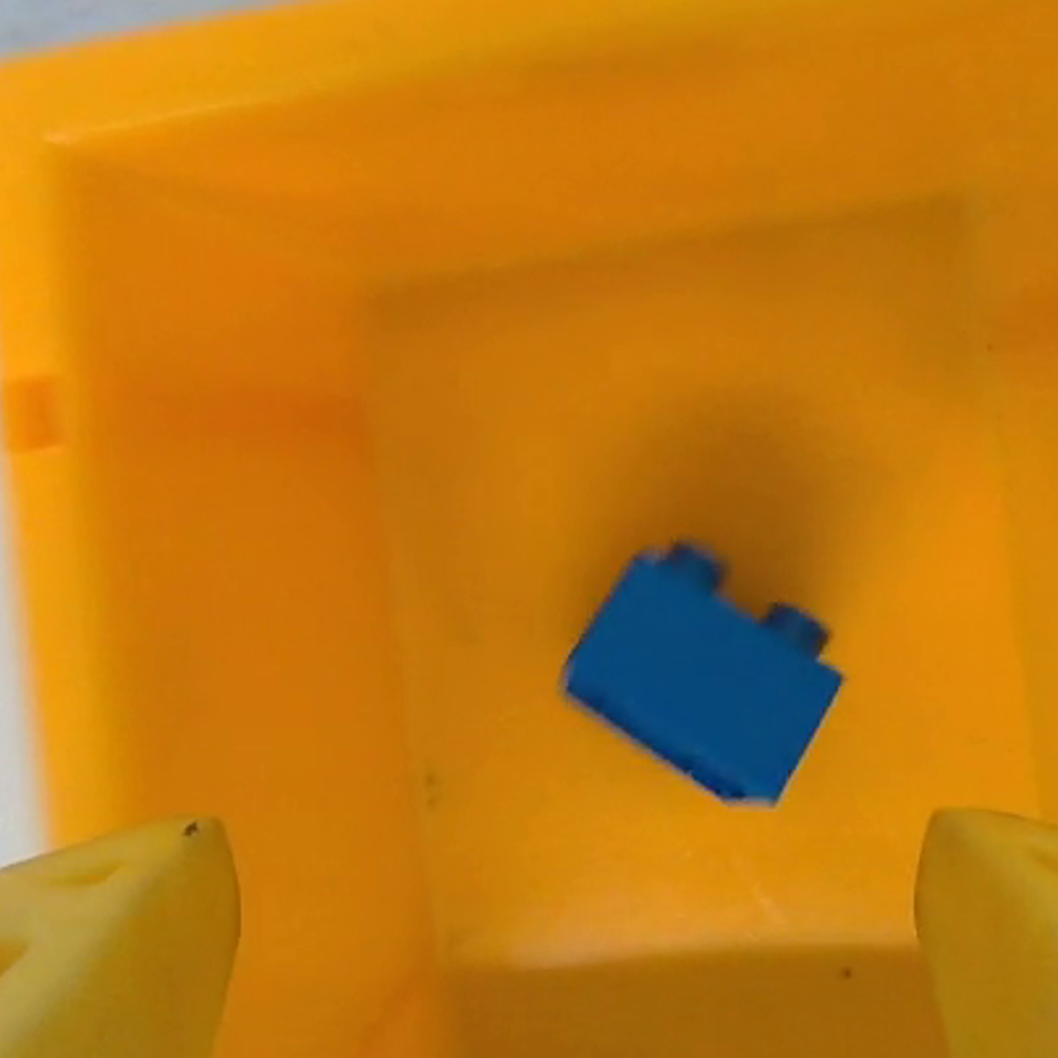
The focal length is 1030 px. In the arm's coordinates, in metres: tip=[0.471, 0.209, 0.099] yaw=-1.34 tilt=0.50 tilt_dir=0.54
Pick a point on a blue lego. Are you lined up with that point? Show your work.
Blue lego: pixel (729, 692)
Going straight down, the gripper lands at: (625, 754)
Offset right in the picture ≈ 0.013 m
Offset up in the picture ≈ 0.009 m
Picture right, in the arm's axes = (cos(yaw), sin(yaw)) = (cos(-1.34), sin(-1.34)) = (0.229, -0.973)
Picture up, in the arm's axes = (-sin(yaw), cos(yaw)) = (0.973, 0.229)
Move = offset right · picture right + offset up · picture up = 0.013 · (0.229, -0.973) + 0.009 · (0.973, 0.229) = (0.012, -0.011) m
Goal = tip + move = (0.471, 0.209) + (0.012, -0.011) = (0.483, 0.198) m
Distance to move = √(0.012² + (-0.011)²) = 0.016 m
Lined up (within 0.02 m)? 0.016 < 0.02, so yes
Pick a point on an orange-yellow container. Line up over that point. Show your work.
Orange-yellow container: pixel (878, 242)
Going straight down, the gripper lands at: (625, 754)
Offset right in the picture ≈ 0.037 m
Offset up in the picture ≈ 0.073 m
Picture right, in the arm's axes = (cos(yaw), sin(yaw)) = (cos(-1.34), sin(-1.34)) = (0.229, -0.973)
Picture up, in the arm's axes = (-sin(yaw), cos(yaw)) = (0.973, 0.229)
Move = offset right · picture right + offset up · picture up = 0.037 · (0.229, -0.973) + 0.073 · (0.973, 0.229) = (0.080, -0.019) m
Goal = tip + move = (0.471, 0.209) + (0.080, -0.019) = (0.551, 0.190) m
Distance to move = √(0.080² + (-0.019)²) = 0.082 m
Lined up to begin with (within 0.02 m)? 0.082 ≥ 0.02, so no
